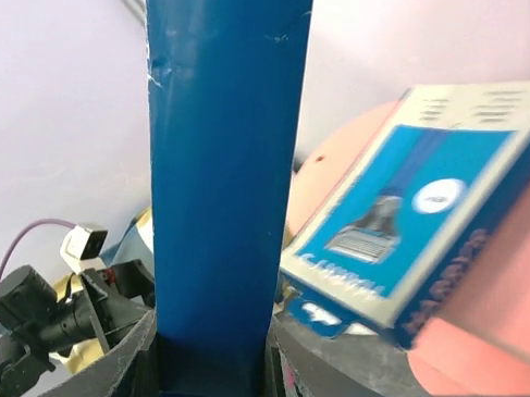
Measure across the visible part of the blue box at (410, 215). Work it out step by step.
Real size ≈ 21.0 cm
Opposite edges: (321, 333), (512, 82)
Size in the image = √((512 - 321)² + (333 - 82)²) = 315 px
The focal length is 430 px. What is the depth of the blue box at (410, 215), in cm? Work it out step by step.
Distance from the camera = focal length × real size / size in the image = 430 × 21.0 / 315 = 28.7 cm
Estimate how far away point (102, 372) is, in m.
0.089
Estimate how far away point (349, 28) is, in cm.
48.9
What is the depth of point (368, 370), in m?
0.662
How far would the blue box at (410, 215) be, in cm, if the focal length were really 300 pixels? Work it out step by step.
Distance from the camera = focal length × real size / size in the image = 300 × 21.0 / 315 = 20.0 cm
